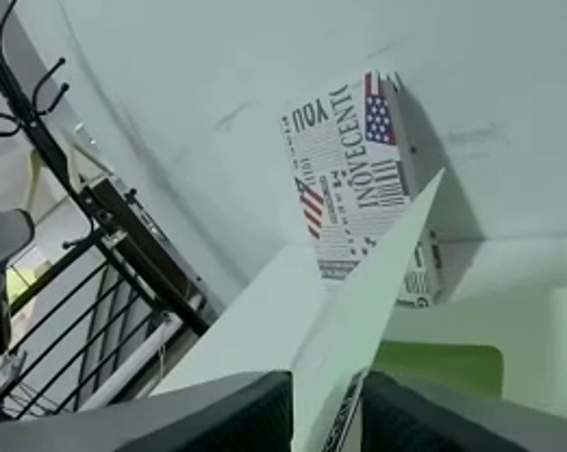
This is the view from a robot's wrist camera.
Query: Can you tell how much farther the camera is from pixel (42, 24) than from pixel (148, 31)? Answer in a sentence.
Result: Pixel (42, 24) sits 0.369 metres further back.
Query: How far is the printed box at (353, 170) from where the picture was taken? Tell me briefly.
Result: Depth: 0.353 metres.
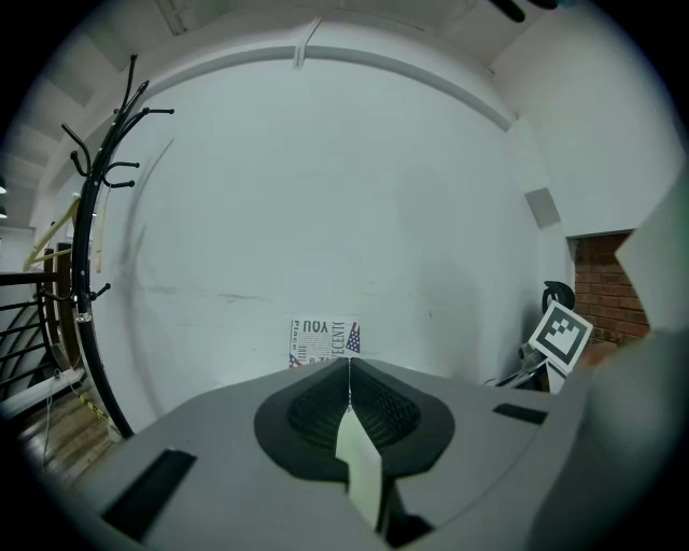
Query: Can you tell how much farther the camera is from pixel (453, 277) than from pixel (273, 231)? Answer in a sentence.
Result: Pixel (453, 277) sits 0.088 metres further back.
Query: How far is the printed box at (322, 340) from where the picture was taken? Tell me briefly.
Result: Depth: 0.376 metres.
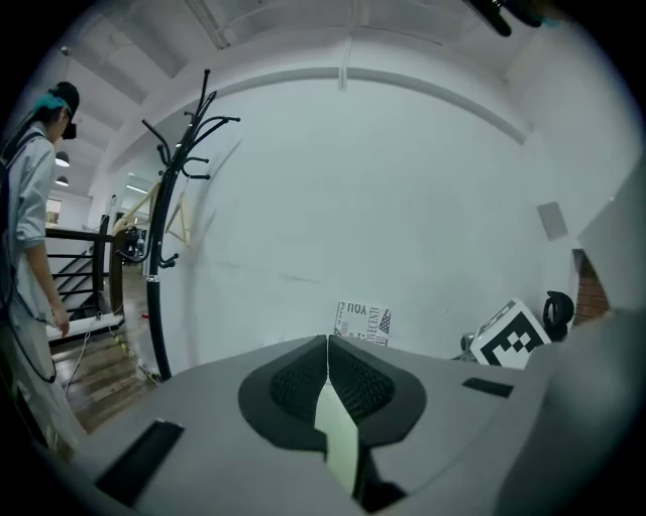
Query: How far is pixel (392, 291) from where the picture was taken? Tell me briefly.
Result: Depth: 0.494 metres.
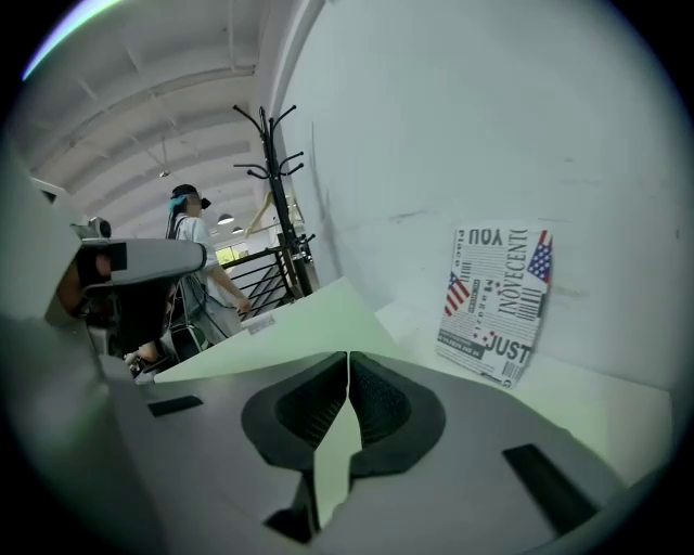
Query: How far is pixel (305, 210) from where the picture was taken? Tell me briefly.
Result: Depth: 1.088 metres.
